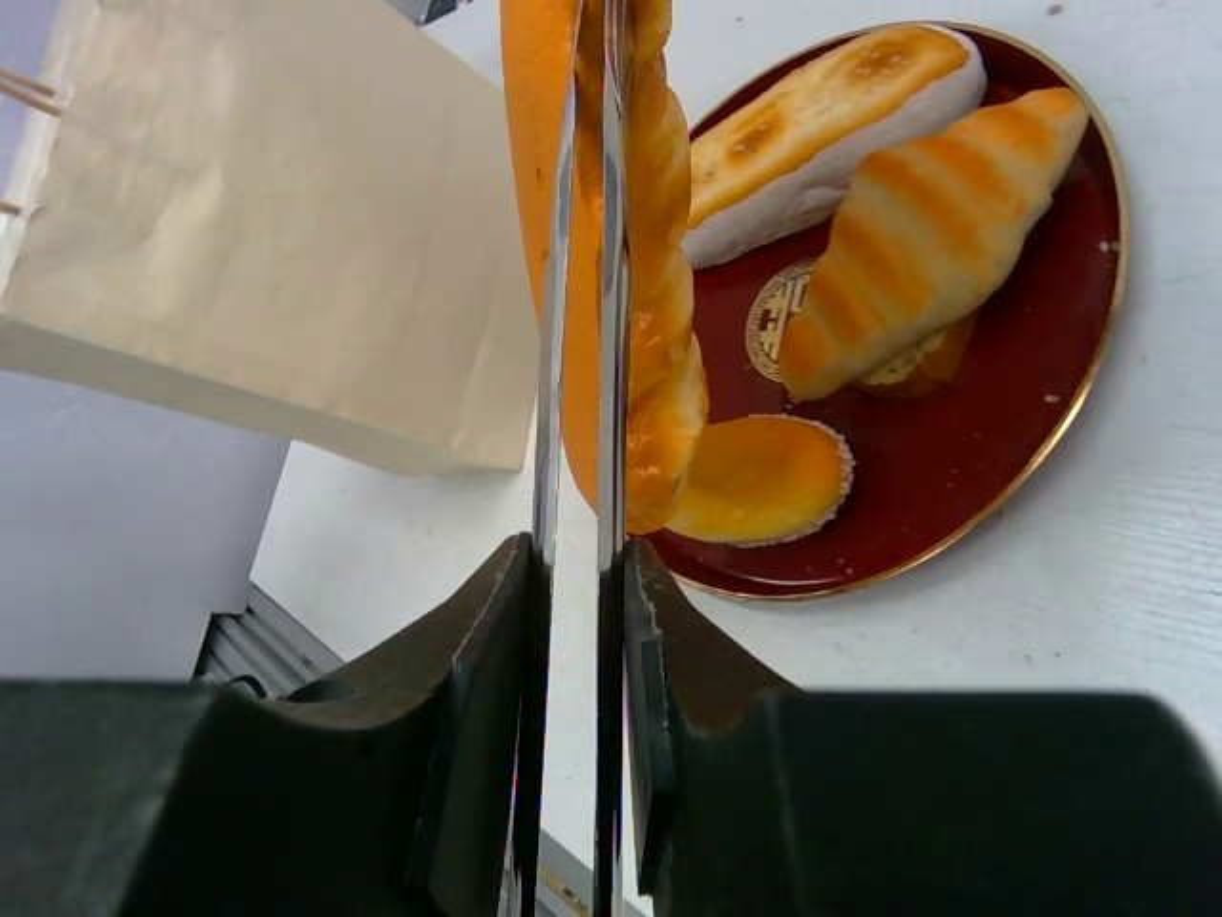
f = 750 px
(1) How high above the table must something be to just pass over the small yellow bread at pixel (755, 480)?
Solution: 59mm
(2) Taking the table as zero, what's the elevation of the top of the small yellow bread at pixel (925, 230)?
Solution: 78mm
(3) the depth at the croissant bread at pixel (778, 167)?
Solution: 378mm
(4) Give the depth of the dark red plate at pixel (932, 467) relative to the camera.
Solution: 332mm
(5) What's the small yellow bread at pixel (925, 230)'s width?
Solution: 71mm
